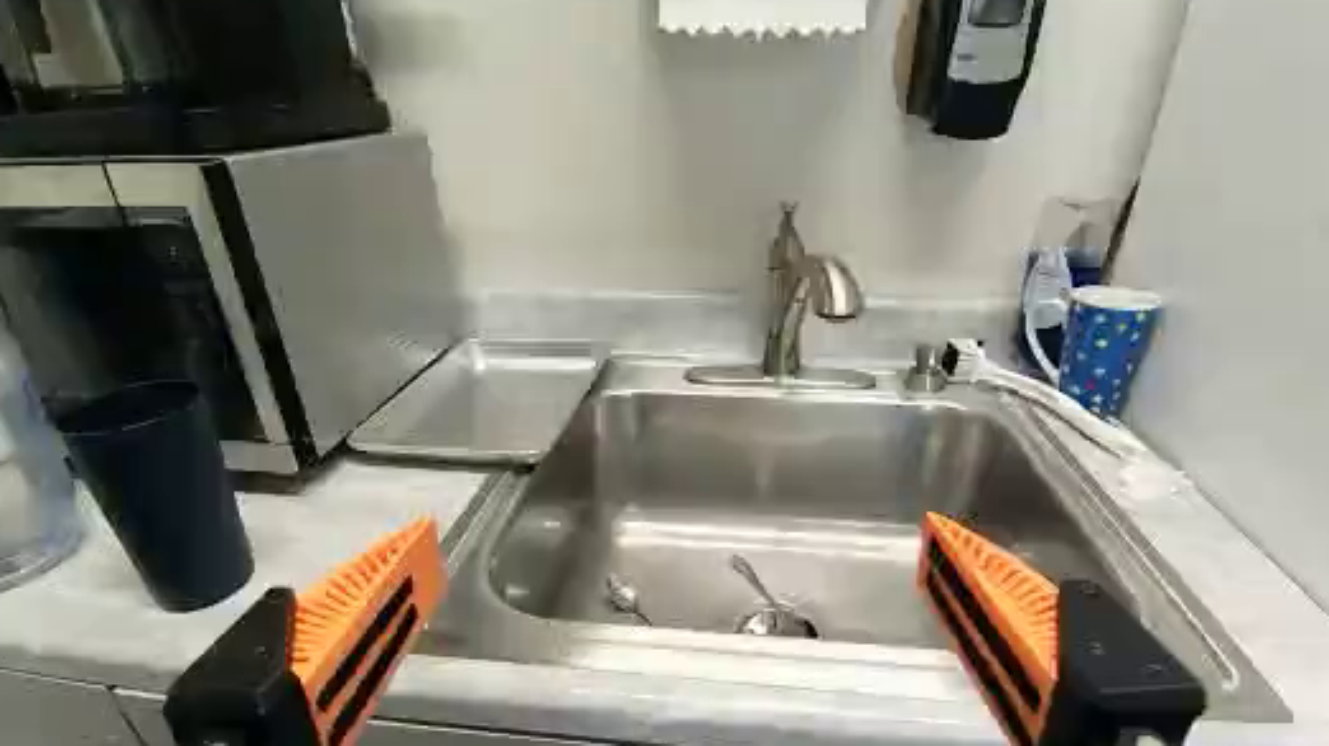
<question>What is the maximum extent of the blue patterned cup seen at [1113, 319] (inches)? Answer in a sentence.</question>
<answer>In the real world, the longest dimension of the blue patterned cup seen at [1113, 319] is about 5.3 inches.</answer>
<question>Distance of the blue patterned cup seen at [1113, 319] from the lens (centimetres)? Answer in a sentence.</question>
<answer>The blue patterned cup seen at [1113, 319] sits 66.8 centimetres from the camera.</answer>
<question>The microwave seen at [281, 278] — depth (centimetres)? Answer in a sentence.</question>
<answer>From the lens, the microwave seen at [281, 278] is about 54.6 centimetres away.</answer>
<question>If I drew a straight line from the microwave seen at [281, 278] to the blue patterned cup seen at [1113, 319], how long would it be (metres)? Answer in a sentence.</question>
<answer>Going straight from the microwave seen at [281, 278] to the blue patterned cup seen at [1113, 319] covers 0.854 metres.</answer>
